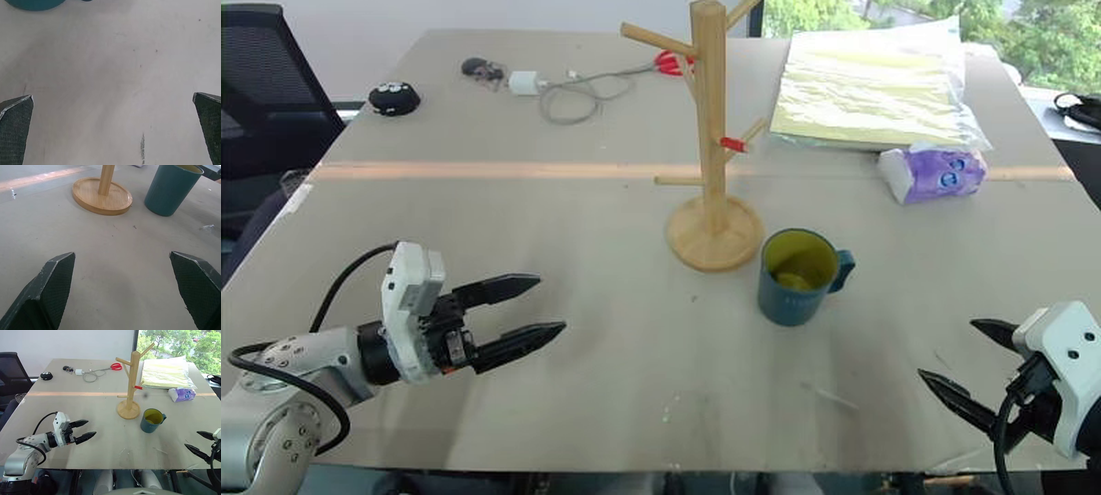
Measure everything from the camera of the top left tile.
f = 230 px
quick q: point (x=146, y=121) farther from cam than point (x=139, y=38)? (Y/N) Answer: N
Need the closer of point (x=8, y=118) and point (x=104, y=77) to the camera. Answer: Point (x=8, y=118)
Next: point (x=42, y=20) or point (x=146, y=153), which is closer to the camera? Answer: Point (x=146, y=153)
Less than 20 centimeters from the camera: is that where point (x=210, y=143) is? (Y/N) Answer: Y
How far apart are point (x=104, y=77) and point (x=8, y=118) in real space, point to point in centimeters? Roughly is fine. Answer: ~11 centimeters
